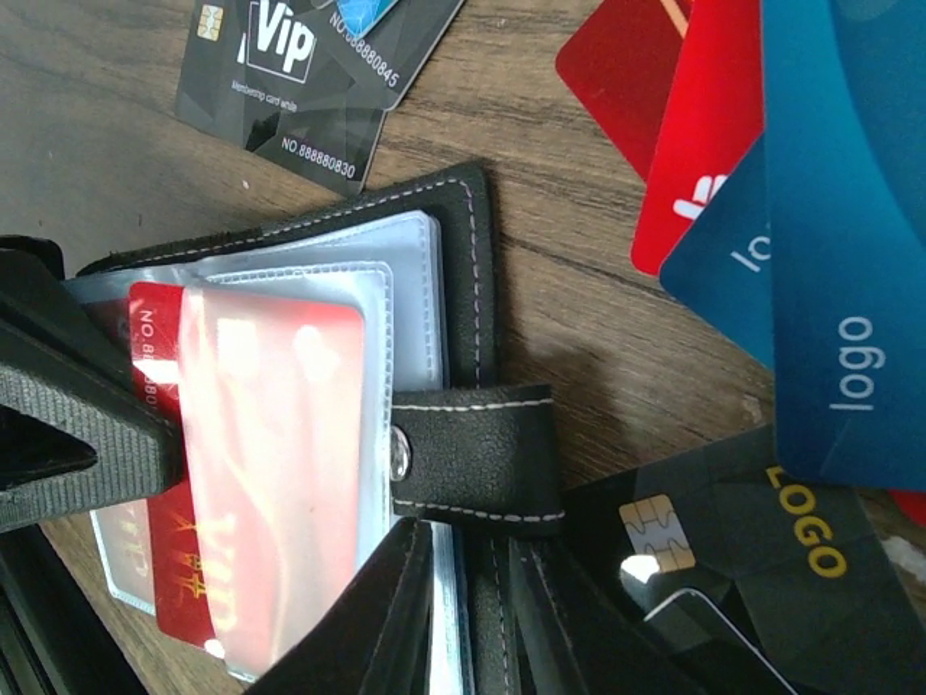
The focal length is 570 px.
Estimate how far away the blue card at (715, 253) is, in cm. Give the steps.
True size ~ 1.3 cm
Edge pixels: (671, 254), (769, 252)
Size in the image = sqrt((769 - 671)**2 + (254 - 252)**2) = 98 px
Depth = focal length * true size / size in the image = 570 * 1.3 / 98 = 7.6 cm
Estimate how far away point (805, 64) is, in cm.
7.0
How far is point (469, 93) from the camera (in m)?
0.104
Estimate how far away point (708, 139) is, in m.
0.078
